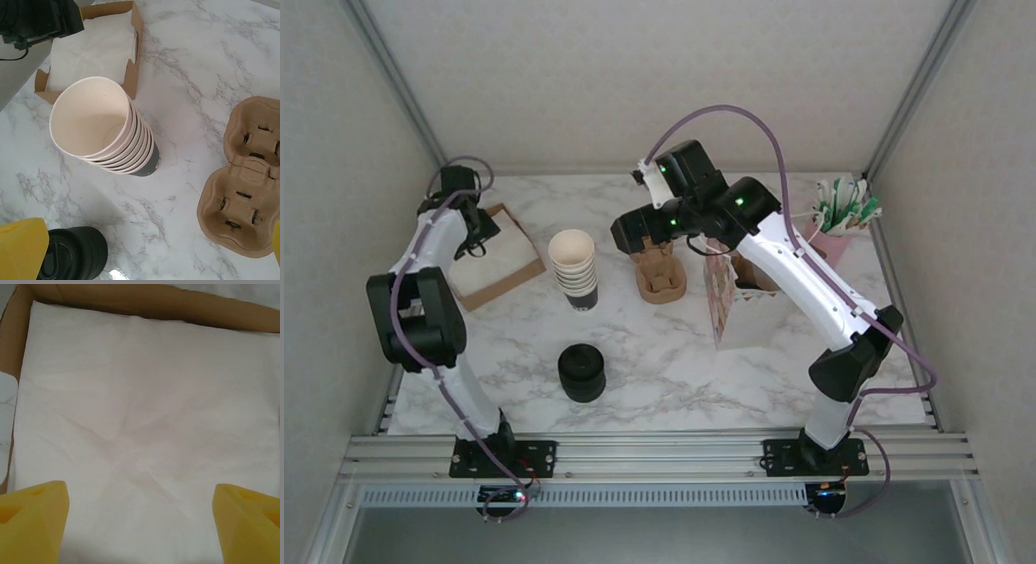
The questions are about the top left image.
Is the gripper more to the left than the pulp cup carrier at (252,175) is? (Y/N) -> Y
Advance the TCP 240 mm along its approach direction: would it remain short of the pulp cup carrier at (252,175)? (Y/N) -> N
